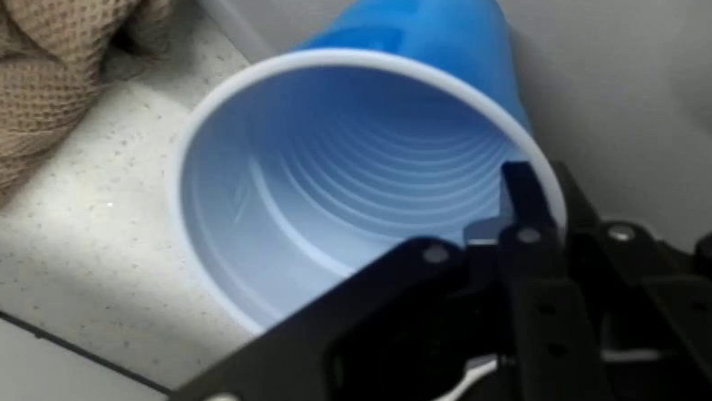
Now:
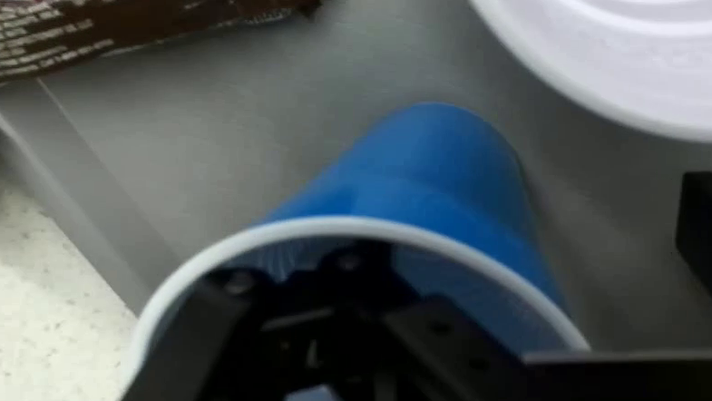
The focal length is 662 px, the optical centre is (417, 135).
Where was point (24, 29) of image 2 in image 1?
out of view
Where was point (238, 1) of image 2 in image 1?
out of view
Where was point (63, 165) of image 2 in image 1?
out of view
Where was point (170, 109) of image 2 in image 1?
out of view
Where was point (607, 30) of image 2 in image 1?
out of view
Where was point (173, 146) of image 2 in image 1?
out of view
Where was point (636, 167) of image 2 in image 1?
out of view
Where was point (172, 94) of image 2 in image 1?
out of view
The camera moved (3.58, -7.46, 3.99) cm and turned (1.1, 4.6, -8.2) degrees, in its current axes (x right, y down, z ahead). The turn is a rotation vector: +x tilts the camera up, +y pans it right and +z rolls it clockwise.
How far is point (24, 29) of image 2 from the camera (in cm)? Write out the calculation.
Same point in image 1: out of view, so can't triangulate
Depth by eye ≈ 18.1 cm
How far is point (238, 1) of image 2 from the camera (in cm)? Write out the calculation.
Same point in image 1: out of view, so can't triangulate
Depth by eye ≈ 19.0 cm
